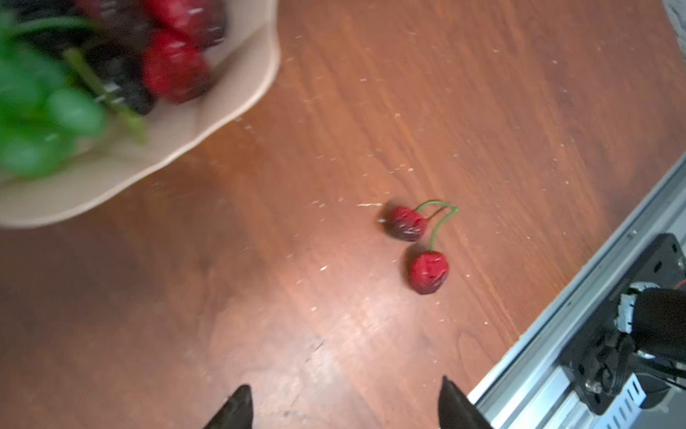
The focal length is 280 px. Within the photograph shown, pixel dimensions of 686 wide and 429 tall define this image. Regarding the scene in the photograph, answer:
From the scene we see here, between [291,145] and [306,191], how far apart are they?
0.033 meters

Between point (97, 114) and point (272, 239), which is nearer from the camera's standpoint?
point (97, 114)

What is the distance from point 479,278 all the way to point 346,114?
0.172m

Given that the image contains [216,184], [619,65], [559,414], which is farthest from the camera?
[619,65]

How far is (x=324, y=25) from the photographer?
22.0 cm

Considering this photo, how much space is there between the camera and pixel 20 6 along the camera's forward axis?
121mm

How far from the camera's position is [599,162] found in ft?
0.982

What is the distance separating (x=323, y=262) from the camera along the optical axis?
8.07 inches

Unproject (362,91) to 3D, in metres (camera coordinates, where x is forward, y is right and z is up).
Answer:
(0.225, 0.015, 0.088)

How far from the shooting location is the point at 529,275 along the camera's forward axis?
0.260 meters

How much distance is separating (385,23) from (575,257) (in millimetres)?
276

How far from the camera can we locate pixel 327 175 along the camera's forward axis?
21.1 centimetres

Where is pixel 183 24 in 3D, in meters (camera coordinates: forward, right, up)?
(0.132, -0.071, 0.078)

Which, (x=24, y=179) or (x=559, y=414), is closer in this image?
(x=24, y=179)

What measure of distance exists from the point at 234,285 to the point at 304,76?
147 millimetres

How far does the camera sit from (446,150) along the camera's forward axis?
0.797 feet

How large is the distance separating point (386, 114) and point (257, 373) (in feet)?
0.664

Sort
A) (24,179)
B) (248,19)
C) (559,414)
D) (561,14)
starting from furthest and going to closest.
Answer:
(561,14)
(559,414)
(248,19)
(24,179)

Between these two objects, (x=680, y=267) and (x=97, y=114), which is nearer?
(x=97, y=114)

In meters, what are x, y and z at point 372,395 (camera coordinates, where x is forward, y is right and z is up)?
(0.207, 0.023, -0.130)

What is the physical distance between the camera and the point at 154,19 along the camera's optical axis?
13.5cm

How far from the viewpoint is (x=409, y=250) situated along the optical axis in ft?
0.737

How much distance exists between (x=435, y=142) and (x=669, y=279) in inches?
12.20
